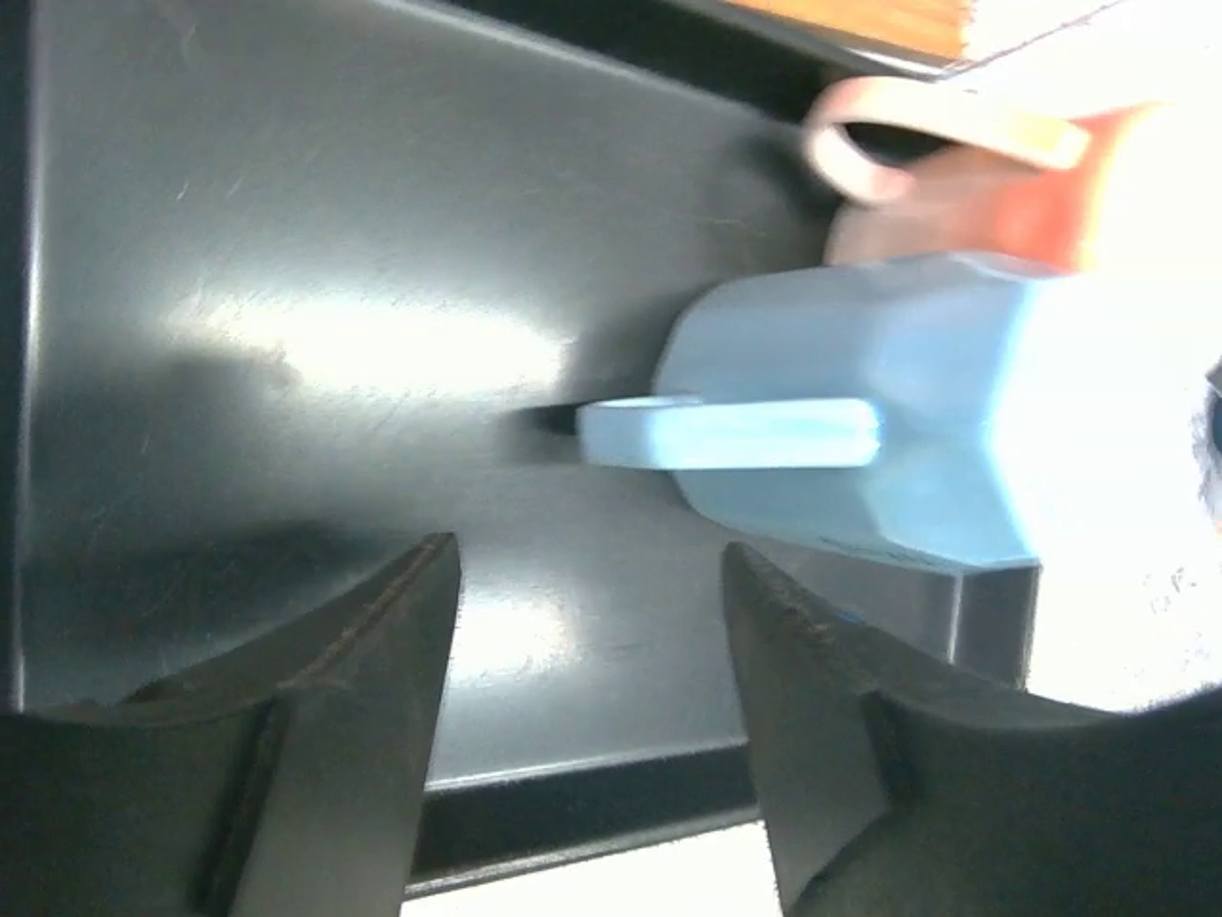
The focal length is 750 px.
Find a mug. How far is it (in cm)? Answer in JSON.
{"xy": [1100, 191], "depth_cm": 18.5}
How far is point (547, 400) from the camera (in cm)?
21.6
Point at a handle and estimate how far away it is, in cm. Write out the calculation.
Location: (663, 430)
Edge pixels: (579, 433), (879, 433)
Span in the image = 879 - 579 = 300 px
Physical span ≈ 7.3 cm
Depth = focal length × physical span / span in the image = 750 × 7.3 / 300 = 18.2 cm
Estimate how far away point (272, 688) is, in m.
0.075
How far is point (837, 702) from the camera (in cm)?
8.2
